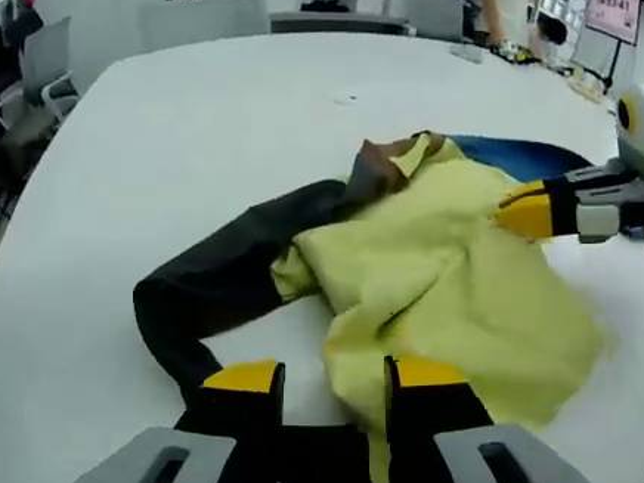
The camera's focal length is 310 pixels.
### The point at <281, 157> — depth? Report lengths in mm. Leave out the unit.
310

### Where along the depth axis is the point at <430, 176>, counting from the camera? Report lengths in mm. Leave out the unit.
297

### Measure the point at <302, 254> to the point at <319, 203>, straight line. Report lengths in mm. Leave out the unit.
47

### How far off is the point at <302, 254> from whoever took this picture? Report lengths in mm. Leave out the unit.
200

